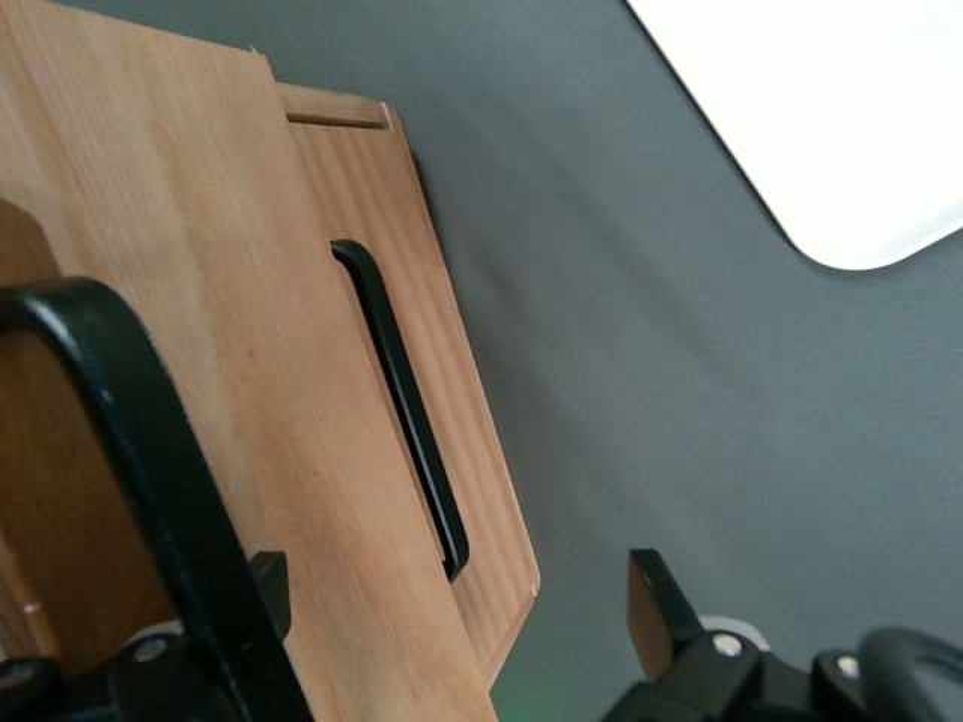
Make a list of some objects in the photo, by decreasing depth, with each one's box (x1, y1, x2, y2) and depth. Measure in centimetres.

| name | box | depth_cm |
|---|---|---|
| white tray | [627, 0, 963, 269] | 26.8 |
| wooden drawer cabinet | [0, 0, 539, 722] | 15.1 |

